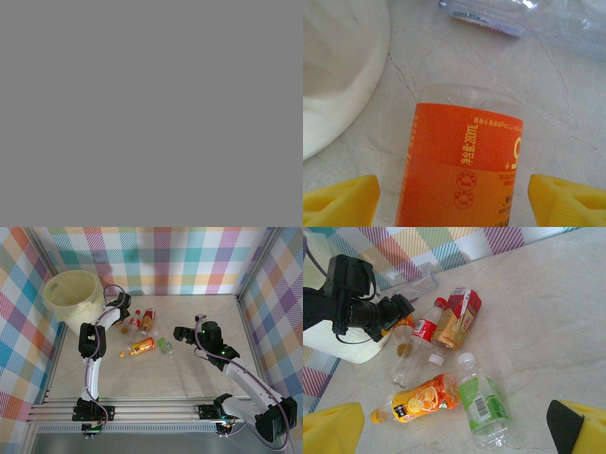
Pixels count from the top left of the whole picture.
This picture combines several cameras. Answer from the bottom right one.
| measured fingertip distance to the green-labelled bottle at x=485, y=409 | 19.2 cm. |
